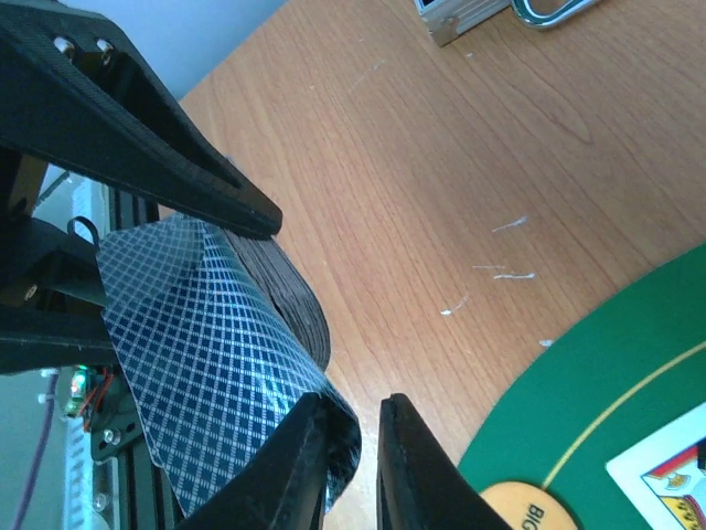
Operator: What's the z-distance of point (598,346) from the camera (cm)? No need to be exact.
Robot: Estimated at 20 centimetres.
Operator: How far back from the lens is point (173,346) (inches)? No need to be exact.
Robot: Its depth is about 5 inches.
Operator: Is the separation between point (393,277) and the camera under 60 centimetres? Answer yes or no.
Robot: Yes.
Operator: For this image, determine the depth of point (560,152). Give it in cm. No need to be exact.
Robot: 23 centimetres from the camera.
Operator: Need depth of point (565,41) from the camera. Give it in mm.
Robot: The depth is 255 millimetres.
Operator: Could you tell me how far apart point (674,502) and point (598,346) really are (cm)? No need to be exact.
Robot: I'd say 6 centimetres.
